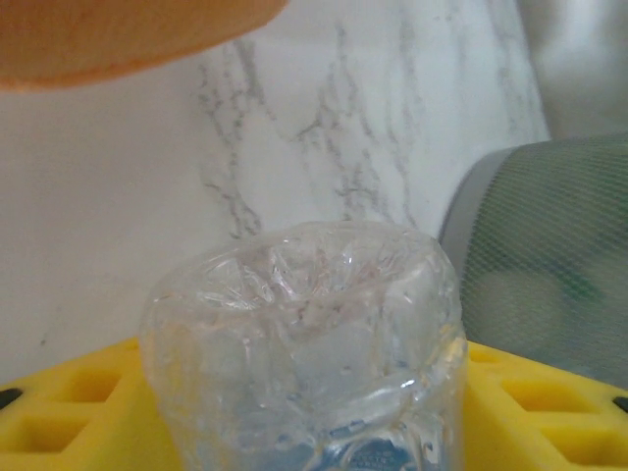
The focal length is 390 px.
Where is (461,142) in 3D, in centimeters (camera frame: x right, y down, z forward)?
(8.7, -5.3, 22.4)

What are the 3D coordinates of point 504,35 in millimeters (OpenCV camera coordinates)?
(131, -135, 259)

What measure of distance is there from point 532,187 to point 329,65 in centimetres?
12.1

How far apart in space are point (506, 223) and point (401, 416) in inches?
6.20

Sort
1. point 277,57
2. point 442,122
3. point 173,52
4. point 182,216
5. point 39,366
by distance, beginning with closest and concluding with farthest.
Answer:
point 173,52, point 39,366, point 182,216, point 277,57, point 442,122

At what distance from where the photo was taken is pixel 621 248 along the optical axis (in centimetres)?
14.7

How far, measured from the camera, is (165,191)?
111mm

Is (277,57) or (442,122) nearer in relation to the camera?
(277,57)

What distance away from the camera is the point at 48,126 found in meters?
0.091

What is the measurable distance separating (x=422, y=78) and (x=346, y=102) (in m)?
0.060

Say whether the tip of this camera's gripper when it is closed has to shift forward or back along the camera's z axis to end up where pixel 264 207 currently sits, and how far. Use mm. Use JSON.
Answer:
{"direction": "forward", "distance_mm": 38}

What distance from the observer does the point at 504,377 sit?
0.071 meters

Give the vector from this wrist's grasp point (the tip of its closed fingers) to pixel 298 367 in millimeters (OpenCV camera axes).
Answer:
(-3, -10, -40)

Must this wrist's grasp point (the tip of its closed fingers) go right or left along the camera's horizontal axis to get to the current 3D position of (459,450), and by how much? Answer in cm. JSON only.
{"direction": "right", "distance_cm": 2.6}

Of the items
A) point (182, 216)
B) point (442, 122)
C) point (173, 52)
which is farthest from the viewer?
point (442, 122)

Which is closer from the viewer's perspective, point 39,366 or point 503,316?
point 39,366

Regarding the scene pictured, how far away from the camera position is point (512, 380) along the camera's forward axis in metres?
0.070

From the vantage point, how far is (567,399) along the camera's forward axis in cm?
6.4

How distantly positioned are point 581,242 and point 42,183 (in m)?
0.189

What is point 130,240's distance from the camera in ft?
0.343

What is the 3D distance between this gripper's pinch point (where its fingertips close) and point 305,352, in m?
0.042

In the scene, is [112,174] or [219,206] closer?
[112,174]

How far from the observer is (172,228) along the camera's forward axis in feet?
0.368

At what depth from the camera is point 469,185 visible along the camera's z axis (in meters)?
0.220

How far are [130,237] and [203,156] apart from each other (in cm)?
3.2

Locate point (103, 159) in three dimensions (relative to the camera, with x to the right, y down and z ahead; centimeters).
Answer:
(-5.5, -1.9, 9.9)

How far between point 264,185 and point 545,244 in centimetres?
12.6
